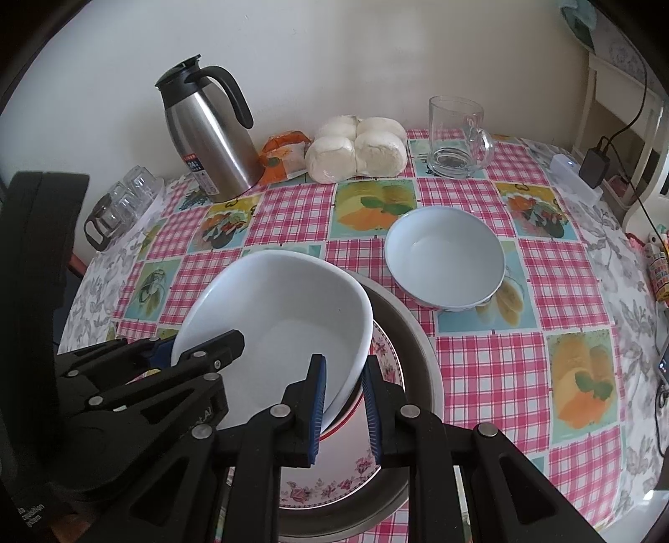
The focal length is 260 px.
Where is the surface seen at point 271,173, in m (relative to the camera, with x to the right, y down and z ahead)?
(-0.109, -0.198, 0.377)

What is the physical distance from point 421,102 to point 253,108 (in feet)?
1.181

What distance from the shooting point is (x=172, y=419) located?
6.3cm

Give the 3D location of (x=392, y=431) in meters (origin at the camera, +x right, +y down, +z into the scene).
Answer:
(0.017, 0.043, 0.071)

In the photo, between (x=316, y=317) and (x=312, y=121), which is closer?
(x=316, y=317)

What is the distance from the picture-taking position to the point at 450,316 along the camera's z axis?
241 millimetres

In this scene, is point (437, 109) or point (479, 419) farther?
point (437, 109)

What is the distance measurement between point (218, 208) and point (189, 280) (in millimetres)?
156

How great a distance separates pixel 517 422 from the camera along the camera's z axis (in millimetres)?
173

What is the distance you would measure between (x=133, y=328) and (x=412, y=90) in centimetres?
68.0

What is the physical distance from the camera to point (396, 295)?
264 mm

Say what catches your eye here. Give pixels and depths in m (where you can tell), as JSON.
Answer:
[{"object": "steel thermos jug", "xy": [209, 138], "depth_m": 0.317}, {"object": "tray", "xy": [149, 214], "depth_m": 0.488}, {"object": "glass mug", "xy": [458, 138]}, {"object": "floral plate", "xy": [335, 485], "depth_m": 0.146}, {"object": "smaller white bowl", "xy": [445, 259], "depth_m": 0.240}, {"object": "orange snack packet", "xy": [282, 157], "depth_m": 0.373}]

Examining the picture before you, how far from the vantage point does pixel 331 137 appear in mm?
320

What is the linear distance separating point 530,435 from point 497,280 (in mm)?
154

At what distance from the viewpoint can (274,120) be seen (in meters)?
0.464

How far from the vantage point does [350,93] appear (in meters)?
0.404

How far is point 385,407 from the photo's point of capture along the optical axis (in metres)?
0.082

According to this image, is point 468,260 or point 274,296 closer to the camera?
point 274,296
